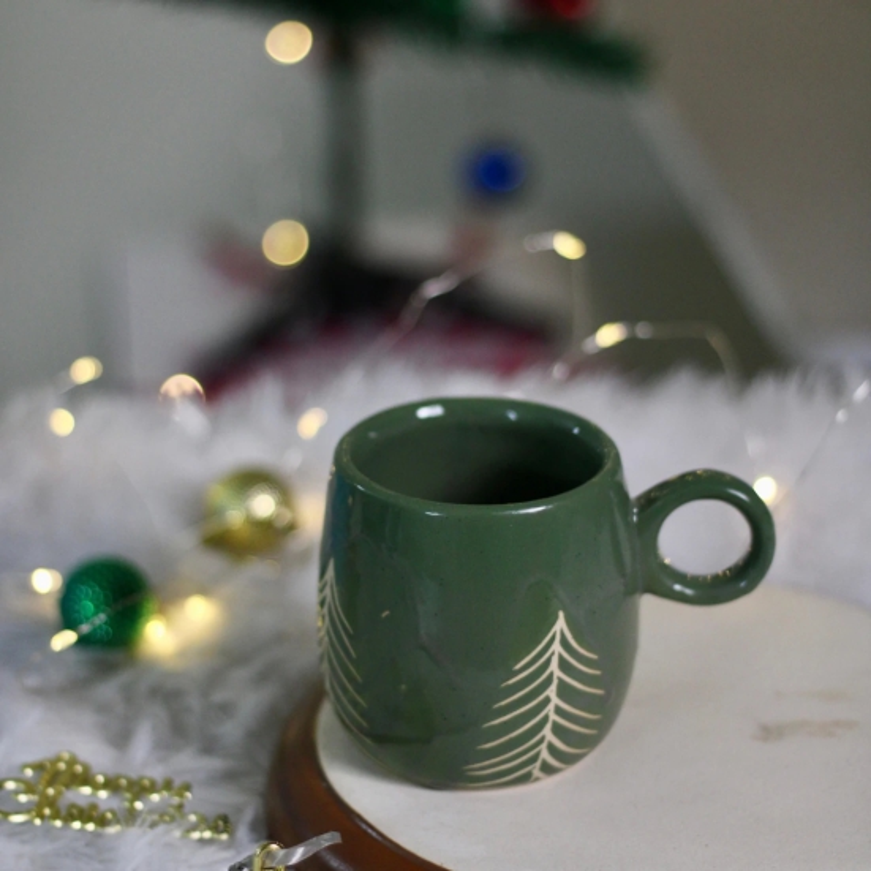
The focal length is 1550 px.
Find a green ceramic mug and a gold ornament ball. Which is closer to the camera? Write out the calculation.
Green ceramic mug: at (495, 585), depth ~ 39.9 cm
Gold ornament ball: at (248, 512), depth ~ 56.4 cm
Compare the depths: 39.9 < 56.4
Answer: green ceramic mug
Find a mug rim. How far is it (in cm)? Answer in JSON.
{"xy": [438, 410], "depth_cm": 45.9}
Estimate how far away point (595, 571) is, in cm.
40.9
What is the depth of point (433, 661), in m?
0.41
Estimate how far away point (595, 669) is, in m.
0.41
